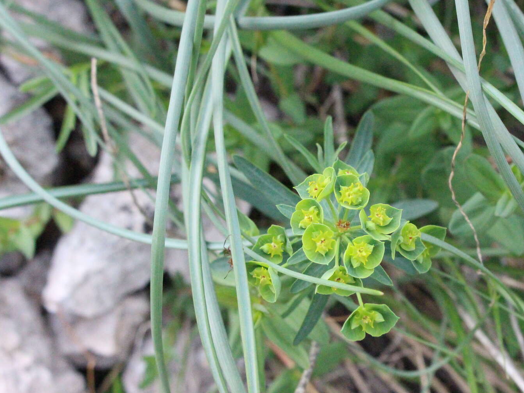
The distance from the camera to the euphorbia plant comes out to 7.5 inches.
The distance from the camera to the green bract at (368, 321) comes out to 7.5 inches.
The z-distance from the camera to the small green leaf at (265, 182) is 8.3 inches.
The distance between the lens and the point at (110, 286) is 12.3 inches.
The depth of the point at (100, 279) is 12.1 inches.
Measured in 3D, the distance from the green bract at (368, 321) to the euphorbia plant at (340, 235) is 0.9 inches.
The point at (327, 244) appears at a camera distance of 7.2 inches.
